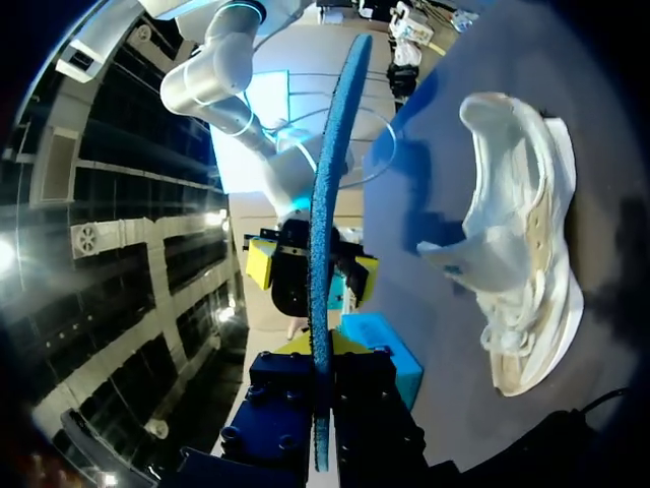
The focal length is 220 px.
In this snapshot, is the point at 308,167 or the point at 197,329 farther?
the point at 197,329

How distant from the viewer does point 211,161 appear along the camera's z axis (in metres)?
4.854

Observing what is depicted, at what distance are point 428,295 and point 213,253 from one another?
599.5cm

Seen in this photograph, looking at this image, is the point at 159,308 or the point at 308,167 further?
the point at 159,308

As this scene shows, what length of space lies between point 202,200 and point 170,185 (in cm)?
121.5

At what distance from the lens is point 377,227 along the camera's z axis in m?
0.788

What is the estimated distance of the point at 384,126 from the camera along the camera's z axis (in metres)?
1.949

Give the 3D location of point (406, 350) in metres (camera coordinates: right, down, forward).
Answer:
(0.211, 0.256, 0.473)

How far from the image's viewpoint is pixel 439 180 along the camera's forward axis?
35.9cm

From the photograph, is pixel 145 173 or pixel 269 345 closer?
pixel 269 345

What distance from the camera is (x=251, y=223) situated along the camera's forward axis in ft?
7.419

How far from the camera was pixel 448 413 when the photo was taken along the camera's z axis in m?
0.253

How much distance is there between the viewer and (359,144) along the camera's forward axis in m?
1.999

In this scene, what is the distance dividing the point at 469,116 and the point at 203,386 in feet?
21.603

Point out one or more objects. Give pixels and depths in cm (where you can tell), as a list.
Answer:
- shoe (517,276)
- insole (330,203): 6.9 cm

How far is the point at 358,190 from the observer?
7.048 ft

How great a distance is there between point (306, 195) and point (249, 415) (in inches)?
13.53

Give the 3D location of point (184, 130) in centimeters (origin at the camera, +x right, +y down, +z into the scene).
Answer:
(-322.7, -274.9, 365.3)
